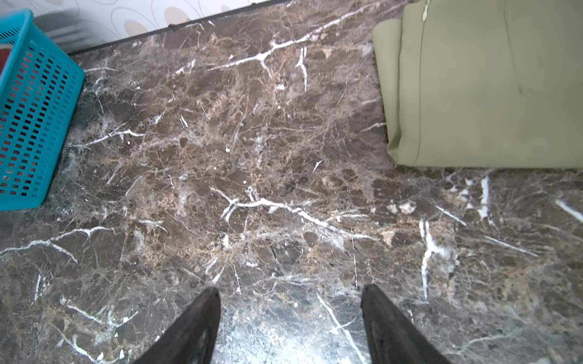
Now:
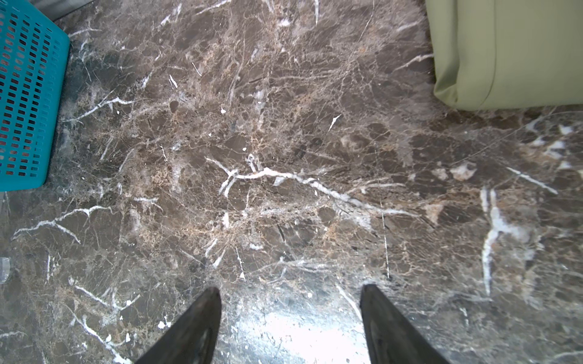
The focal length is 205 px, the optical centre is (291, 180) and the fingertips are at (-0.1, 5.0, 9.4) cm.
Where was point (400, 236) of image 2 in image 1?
[365, 255]
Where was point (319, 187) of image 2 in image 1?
[305, 216]
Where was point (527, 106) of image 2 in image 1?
[443, 166]
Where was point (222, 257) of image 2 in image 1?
[220, 274]
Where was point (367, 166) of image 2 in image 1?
[341, 201]
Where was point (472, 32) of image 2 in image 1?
[407, 115]
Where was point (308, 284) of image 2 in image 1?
[295, 295]
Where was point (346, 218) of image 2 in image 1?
[325, 240]
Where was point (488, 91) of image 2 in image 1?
[417, 155]
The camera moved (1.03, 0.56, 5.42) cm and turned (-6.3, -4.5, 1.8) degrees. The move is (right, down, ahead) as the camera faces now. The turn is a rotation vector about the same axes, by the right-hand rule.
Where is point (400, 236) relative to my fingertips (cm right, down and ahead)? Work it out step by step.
Same point in image 1: (365, 255)
Lens distortion: small
Without the rotation = (365, 255) rotated by (6.3, 4.5, -1.8) degrees = (383, 230)
Shift in x = 383 - 400 = -17 px
Pixels from centre = 383 - 291 = 92 px
Depth = (focal length * move right - pixels from centre * move ahead) / shift = (205 * 1.03 - 92 * 5.42) / (-17) = (211.15 - 498.64) / (-17) = -287.49 / (-17) = 16.9 cm
Right of the camera ~ 9.0 cm
Down from the camera ~ 4.3 cm
Offset = (right, down, depth) - fingertips = (9.0, 4.3, 16.9) - (-0.1, 5.0, 9.4) = (9.1, -0.7, 7.5) cm
Between the fingers? no
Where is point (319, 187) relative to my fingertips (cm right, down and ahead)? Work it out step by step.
Same point in image 1: (305, 216)
Lens distortion: small
Without the rotation = (305, 216) rotated by (6.3, 4.5, -1.8) degrees = (322, 193)
Shift in y = 193 - 187 = 6 px, too small to triangulate
Depth by eye ~ 19.6 cm
Right of the camera = (x - centre x) * depth / focal length = (319 - 291) * 19.6 / 205 = 2.7 cm
Down from the camera = (y - centre y) * depth / focal length = (187 - 180) * 19.6 / 205 = 0.7 cm
Offset = (right, down, depth) - fingertips = (2.7, 0.7, 19.6) - (-0.1, 5.0, 9.4) = (2.8, -4.3, 10.2) cm
Between the fingers? no
